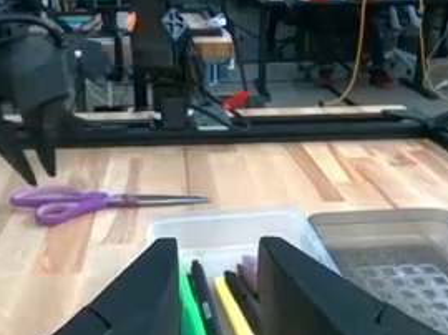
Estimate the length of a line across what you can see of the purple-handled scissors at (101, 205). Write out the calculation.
Physical span ≈ 18.6 cm
Edge pixels: (12, 205), (180, 205)
Apparent span = 180 − 12 = 168 px
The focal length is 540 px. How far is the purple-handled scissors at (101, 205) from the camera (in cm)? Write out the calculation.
Depth = focal length × physical span / apparent span = 540 × 18.6 / 168 = 59.8 cm
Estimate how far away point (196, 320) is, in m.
0.361
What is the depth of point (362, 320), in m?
0.072
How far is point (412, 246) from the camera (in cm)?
47.2
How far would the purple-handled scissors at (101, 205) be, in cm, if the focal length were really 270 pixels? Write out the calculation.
Depth = focal length × physical span / apparent span = 270 × 18.6 / 168 = 29.9 cm
